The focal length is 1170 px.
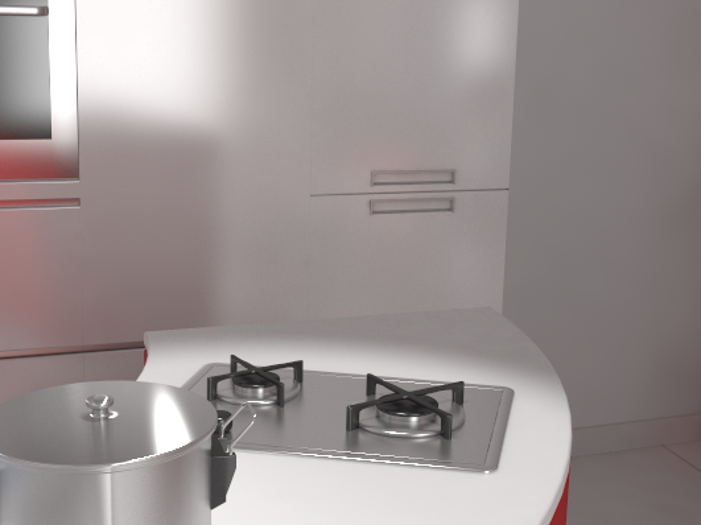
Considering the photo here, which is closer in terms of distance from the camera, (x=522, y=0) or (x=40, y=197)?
(x=40, y=197)

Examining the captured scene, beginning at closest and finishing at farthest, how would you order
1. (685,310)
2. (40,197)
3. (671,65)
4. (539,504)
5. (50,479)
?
(50,479)
(539,504)
(40,197)
(671,65)
(685,310)

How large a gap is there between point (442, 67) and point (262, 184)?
1.96 feet

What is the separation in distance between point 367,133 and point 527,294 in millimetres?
716

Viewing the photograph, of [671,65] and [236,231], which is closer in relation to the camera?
[236,231]

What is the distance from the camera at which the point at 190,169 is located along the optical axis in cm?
309

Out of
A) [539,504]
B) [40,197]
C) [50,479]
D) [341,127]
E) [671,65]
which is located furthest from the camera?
[671,65]

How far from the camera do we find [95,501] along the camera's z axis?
0.91 m

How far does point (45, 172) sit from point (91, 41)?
1.13 feet

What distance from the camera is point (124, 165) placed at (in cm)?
304

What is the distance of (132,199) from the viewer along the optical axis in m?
3.06

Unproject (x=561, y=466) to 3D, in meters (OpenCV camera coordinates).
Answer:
(0.26, 0.25, 1.41)

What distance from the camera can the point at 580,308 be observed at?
356cm

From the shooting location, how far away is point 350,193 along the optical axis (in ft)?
10.7

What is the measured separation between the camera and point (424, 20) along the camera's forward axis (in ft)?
10.5

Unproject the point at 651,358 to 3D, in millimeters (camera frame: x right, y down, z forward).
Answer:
(962, 307, 3688)

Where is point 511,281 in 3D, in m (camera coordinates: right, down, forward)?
(0.48, 0.06, 3.46)

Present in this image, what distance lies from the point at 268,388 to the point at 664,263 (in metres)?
2.30

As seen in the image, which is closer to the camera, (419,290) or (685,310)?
(419,290)

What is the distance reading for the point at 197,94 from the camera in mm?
3050

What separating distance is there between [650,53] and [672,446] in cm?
128

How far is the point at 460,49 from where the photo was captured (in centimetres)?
324

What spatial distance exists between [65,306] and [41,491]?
2.22m
